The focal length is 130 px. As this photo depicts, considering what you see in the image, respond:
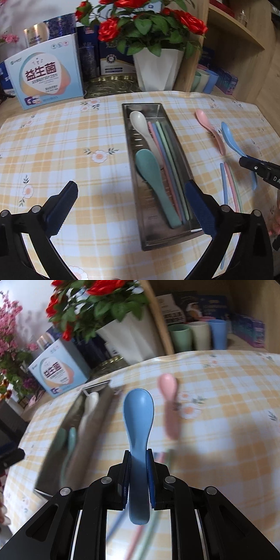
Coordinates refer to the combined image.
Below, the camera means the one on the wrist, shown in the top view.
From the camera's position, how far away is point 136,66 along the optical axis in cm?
37.4

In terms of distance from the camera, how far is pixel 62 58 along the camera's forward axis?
0.996 ft

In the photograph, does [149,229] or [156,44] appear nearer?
[149,229]

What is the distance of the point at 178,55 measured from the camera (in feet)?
1.03

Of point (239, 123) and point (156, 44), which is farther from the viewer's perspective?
point (239, 123)

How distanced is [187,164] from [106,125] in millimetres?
199

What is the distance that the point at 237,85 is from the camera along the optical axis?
0.54 m

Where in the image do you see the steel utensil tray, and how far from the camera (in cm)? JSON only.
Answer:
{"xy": [172, 140], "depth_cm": 24.9}

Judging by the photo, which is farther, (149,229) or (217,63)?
(217,63)

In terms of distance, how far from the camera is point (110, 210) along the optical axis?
0.18 m

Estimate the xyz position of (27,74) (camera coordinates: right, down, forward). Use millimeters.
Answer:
(-370, -227, 281)

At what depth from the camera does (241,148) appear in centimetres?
29.9

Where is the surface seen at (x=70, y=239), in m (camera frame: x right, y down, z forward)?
(-0.103, 0.151, 0.138)

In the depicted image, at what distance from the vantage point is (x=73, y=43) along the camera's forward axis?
279 millimetres

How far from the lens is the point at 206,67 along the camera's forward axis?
0.52 m

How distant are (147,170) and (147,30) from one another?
0.27m

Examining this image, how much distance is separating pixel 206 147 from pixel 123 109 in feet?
0.69

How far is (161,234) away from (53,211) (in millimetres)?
168
